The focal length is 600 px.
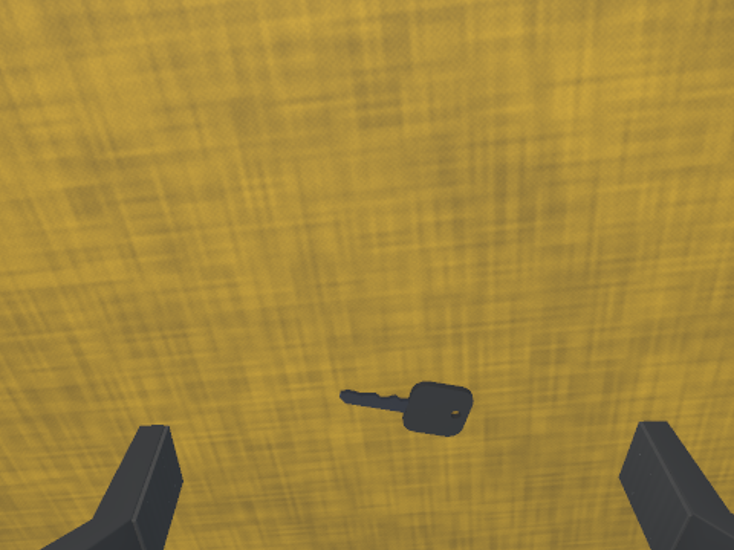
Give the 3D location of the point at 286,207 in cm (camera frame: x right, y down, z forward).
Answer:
(-2.5, -2.1, 18.8)

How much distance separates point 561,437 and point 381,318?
0.10 m

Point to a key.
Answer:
(422,407)

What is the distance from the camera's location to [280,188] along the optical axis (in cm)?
18.5

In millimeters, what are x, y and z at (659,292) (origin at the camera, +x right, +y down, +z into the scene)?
(101, 6, 206)

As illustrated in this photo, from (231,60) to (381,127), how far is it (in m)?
0.05

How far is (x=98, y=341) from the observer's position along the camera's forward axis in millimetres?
215

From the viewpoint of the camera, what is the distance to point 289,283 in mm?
203

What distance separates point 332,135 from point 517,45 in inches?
2.24

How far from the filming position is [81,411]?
9.14 inches

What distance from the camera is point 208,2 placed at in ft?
0.52

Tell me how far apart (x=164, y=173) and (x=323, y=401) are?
0.340 feet

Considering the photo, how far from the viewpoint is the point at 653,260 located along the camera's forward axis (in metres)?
0.20

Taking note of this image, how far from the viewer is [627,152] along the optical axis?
0.591 ft

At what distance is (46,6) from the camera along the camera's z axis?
158 millimetres
